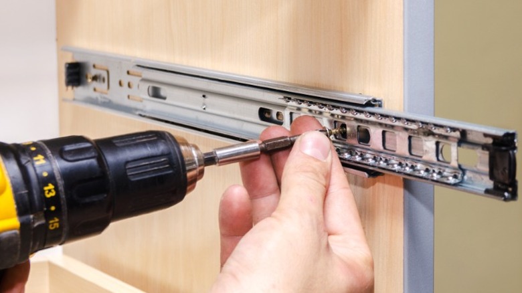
Input: Along the viewing direction, how far away is the metal drawer slide seen at [292, 101]? Answer in a sentence.
Output: I'd estimate 78.8 cm.
